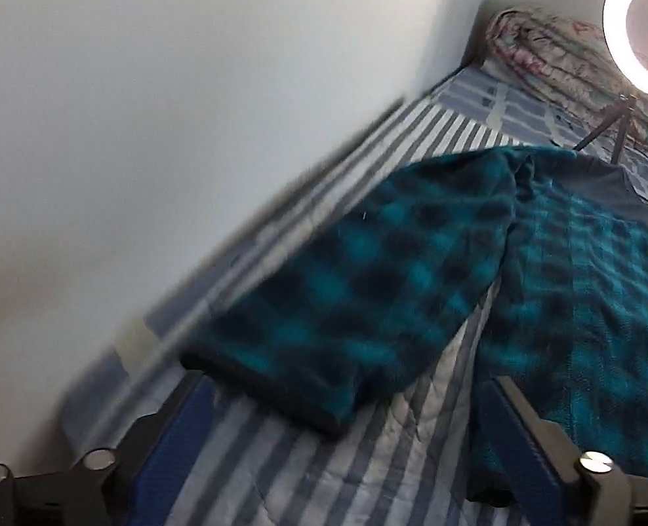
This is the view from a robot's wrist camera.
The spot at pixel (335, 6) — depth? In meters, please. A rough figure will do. It's roughly 0.32 meters from the lens.
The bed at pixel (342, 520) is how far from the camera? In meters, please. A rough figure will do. Close to 0.19 meters.
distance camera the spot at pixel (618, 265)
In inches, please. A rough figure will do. 17 inches, roughly.
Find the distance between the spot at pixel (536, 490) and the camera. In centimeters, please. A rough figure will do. Roughly 7 centimeters.
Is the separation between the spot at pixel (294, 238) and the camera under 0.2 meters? no
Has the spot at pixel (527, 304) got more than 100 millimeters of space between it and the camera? yes
